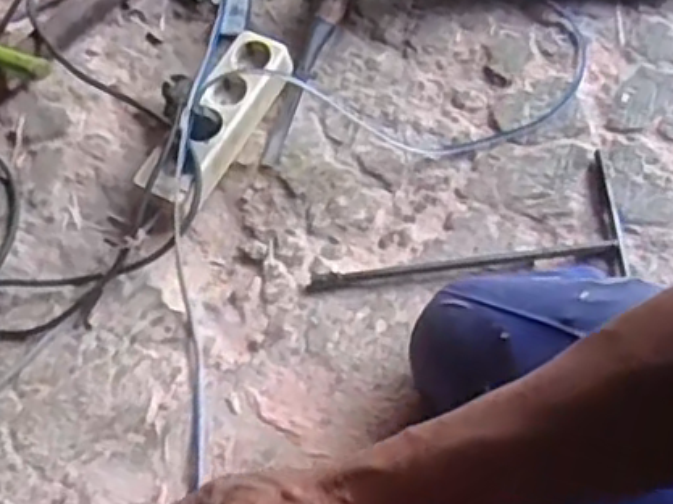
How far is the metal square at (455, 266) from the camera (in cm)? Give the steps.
Endpoints: (303, 287), (627, 266)
Actual size ~ 29.8 cm
Apparent size = sqrt((627 - 303)**2 + (287 - 266)**2) = 325 px
Focal length ~ 940 px
Distance = focal length * actual size / apparent size = 940 * 29.8 / 325 = 86.2 cm
